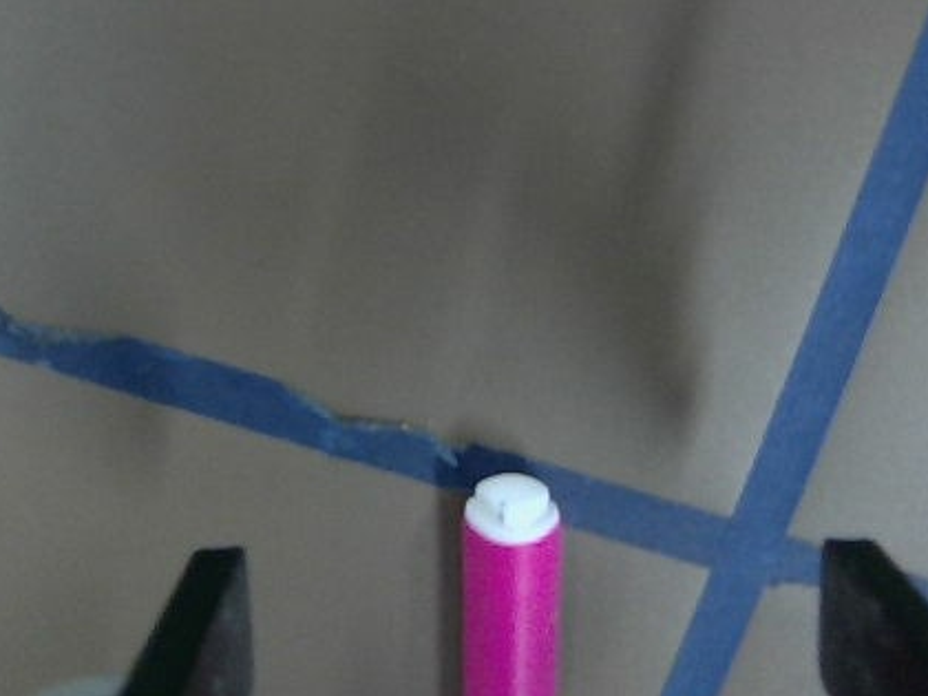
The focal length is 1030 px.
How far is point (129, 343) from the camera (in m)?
0.171
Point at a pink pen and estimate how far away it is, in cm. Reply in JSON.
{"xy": [511, 615], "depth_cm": 16.6}
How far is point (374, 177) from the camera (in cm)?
16.5
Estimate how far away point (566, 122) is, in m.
0.163
